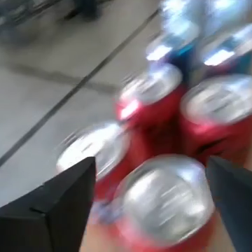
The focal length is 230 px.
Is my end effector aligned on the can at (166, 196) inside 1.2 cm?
No.

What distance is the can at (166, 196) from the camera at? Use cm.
13.3

